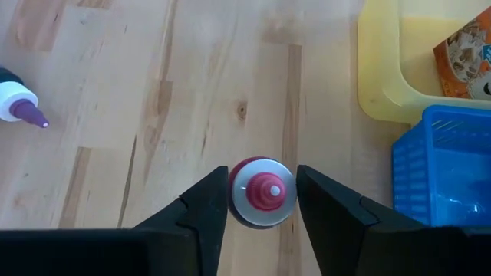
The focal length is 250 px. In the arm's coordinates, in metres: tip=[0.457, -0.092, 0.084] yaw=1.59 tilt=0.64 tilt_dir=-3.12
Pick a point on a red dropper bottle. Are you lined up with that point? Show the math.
Red dropper bottle: at (261, 192)
Where the gripper would land if lowered vertically: (269, 179)
Offset right in the image ≈ -0.003 m
Offset up in the image ≈ -0.006 m
Image right, in the arm's axes = (cos(yaw), sin(yaw)) = (cos(1.59), sin(1.59)) = (-0.019, 1.000)
Image up, in the arm's axes = (-sin(yaw), cos(yaw)) = (-1.000, -0.019)
Move = offset right × image right + offset up × image up = -0.003 × (-0.019, 1.000) + (-0.006) × (-1.000, -0.019) = (0.006, -0.003) m
New position = tip + move = (0.457, -0.092) + (0.006, -0.003) = (0.463, -0.095) m
Distance to move = √(0.006² + (-0.003)²) = 0.007 m
Lined up (within 0.02 m)? 0.007 < 0.02, so yes
